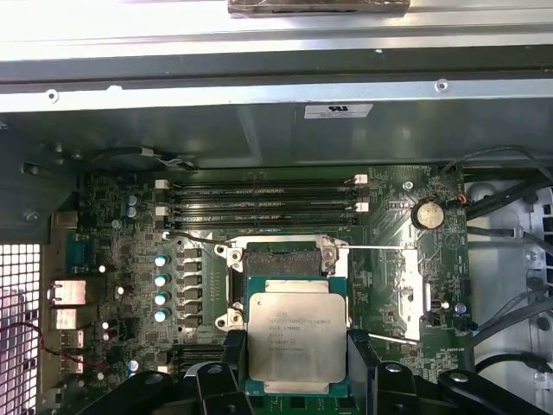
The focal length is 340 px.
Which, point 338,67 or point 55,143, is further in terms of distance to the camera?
point 55,143

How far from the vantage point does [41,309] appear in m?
0.23

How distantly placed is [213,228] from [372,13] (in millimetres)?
228

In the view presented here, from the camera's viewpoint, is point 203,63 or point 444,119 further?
point 444,119

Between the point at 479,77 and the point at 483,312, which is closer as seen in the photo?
the point at 479,77

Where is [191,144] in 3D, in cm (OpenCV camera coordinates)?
(-5.1, -4.1, 21.1)

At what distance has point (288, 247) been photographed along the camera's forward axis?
26.2cm

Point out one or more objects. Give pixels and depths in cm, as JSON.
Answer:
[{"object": "cpu", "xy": [296, 336], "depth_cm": 15.2}, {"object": "round coin battery", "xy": [427, 213], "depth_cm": 25.8}]

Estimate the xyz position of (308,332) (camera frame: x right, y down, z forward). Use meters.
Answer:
(0.015, 0.054, 0.152)

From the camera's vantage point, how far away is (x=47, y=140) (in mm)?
188

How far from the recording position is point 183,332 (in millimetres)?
261

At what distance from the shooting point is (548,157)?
248 millimetres

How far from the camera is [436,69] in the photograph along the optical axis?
119mm

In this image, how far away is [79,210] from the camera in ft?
0.85

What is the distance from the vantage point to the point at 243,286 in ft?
0.85

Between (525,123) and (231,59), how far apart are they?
0.15 metres

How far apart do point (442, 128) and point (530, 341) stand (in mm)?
203

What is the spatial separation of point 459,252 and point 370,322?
0.285 ft
